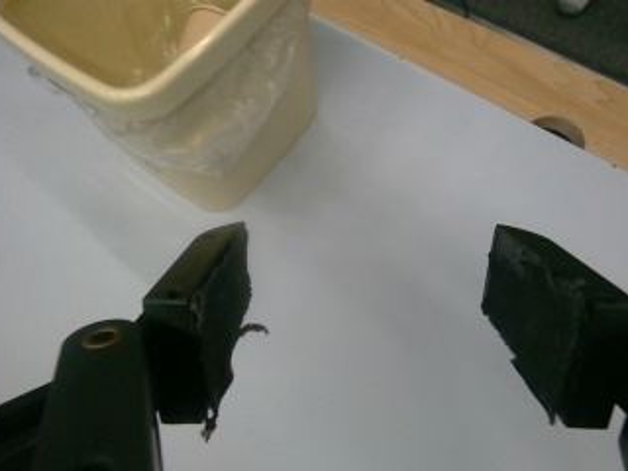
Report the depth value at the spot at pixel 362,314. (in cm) The depth is 30.2 centimetres.
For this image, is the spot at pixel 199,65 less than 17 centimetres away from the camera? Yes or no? no
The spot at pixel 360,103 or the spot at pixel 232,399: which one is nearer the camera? I'd say the spot at pixel 232,399.
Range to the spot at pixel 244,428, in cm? Estimated at 28.2 centimetres.
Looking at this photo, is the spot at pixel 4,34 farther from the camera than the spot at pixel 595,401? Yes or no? yes
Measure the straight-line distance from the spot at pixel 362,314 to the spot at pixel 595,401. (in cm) They're about 23.4 centimetres apart.
